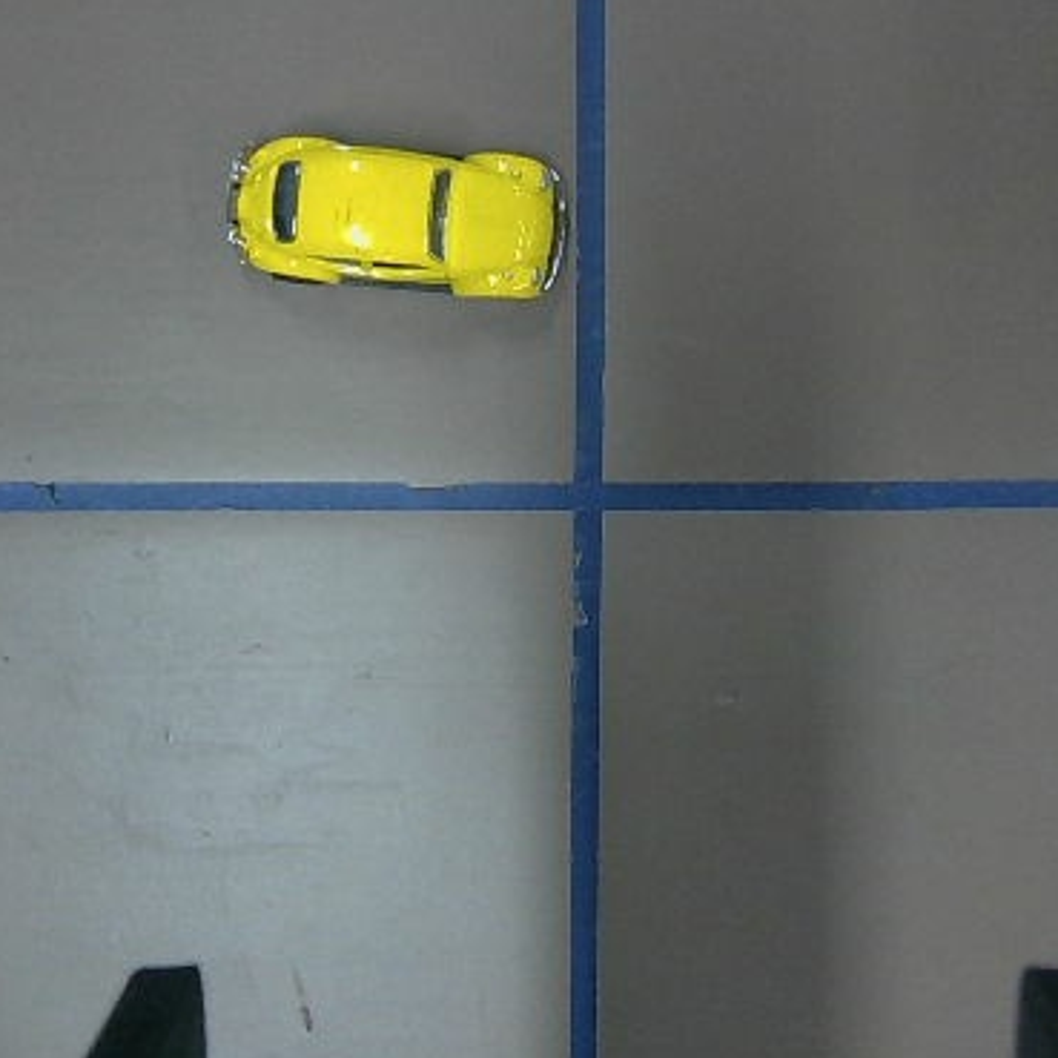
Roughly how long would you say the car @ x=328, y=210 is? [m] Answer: 0.115 m
